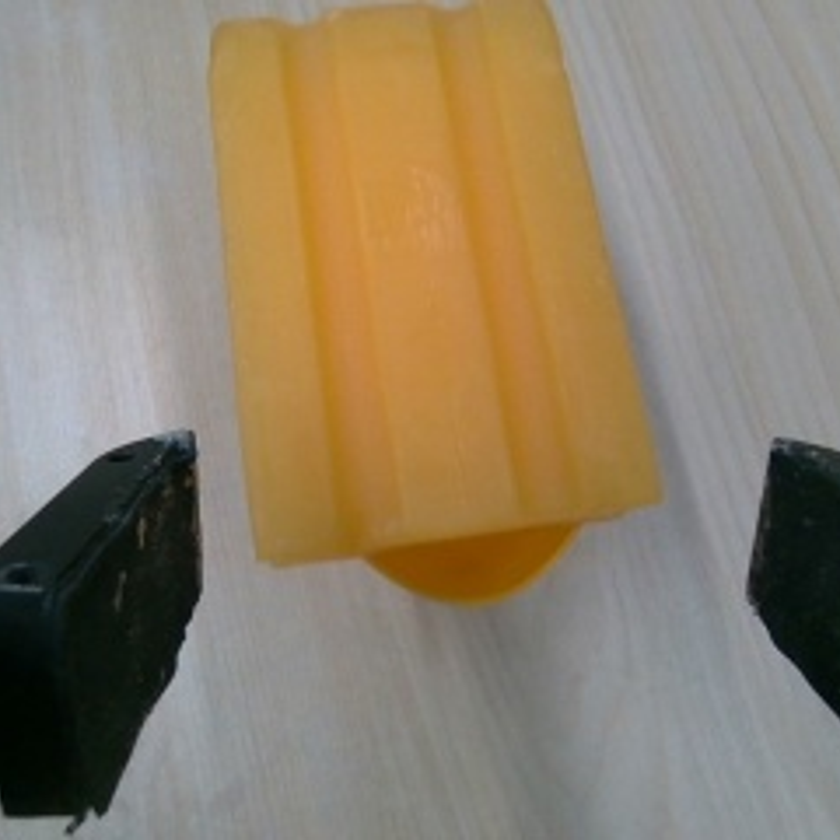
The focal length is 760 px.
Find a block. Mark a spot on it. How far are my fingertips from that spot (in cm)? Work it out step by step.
Where the fingertips would meet: pixel (461, 463), depth ≈ 11.2 cm
Block: pixel (432, 295), depth ≈ 13.8 cm
Forward = object depth − fingertip depth = 13.8 − 11.2 = 2.6 cm
Right of the fingertips ≈ -0.3 cm
Down from the fingertips ≈ -2.9 cm
Distance = √(forward² + right² + down²) = √(2.6² + (-0.3)² + (-2.9)²) = 3.9 cm
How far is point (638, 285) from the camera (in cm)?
23.2
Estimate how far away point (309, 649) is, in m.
0.21
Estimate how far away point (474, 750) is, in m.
0.20
